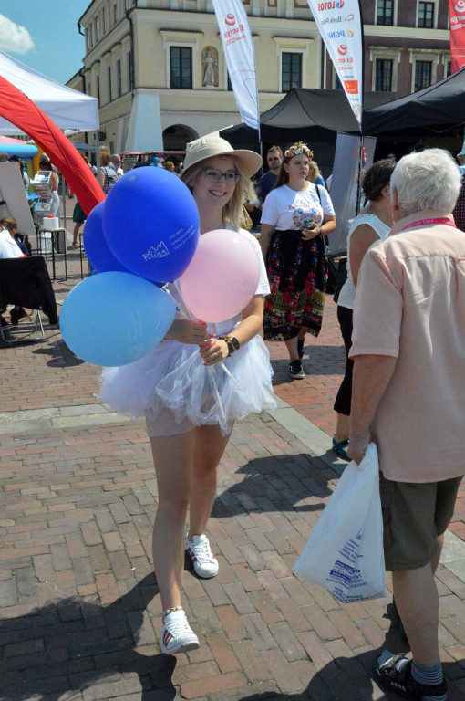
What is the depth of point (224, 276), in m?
2.555
